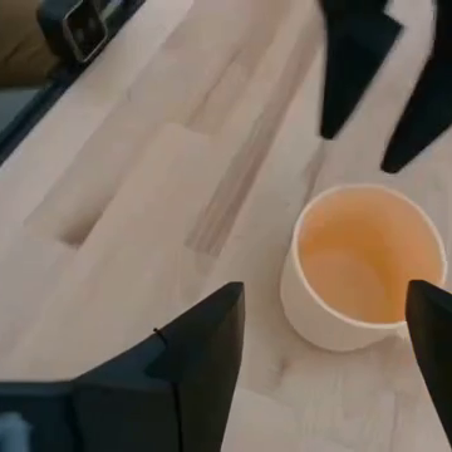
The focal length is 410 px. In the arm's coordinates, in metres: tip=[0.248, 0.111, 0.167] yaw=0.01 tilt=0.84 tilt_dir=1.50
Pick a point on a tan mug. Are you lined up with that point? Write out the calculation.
Tan mug: at (365, 246)
Going straight down, the gripper lands at: (275, 382)
Gap right in the picture ~ 0.063 m
Gap up in the picture ~ 0.092 m
Picture right, in the arm's axes = (cos(yaw), sin(yaw)) = (cos(0.01), sin(0.01)) = (1.000, 0.010)
Picture up, in the arm's axes = (-sin(yaw), cos(yaw)) = (-0.010, 1.000)
Move = gap right * picture right + gap up * picture up = 0.063 * (1.000, 0.010) + 0.092 * (-0.010, 1.000) = (0.062, 0.093) m
Target = tip + move = (0.248, 0.111) + (0.062, 0.093) = (0.310, 0.204) m
Distance to move = sqrt(0.062**2 + 0.093**2) = 0.112 m
Lined up (within 0.02 m)? 0.112 >= 0.02, so no
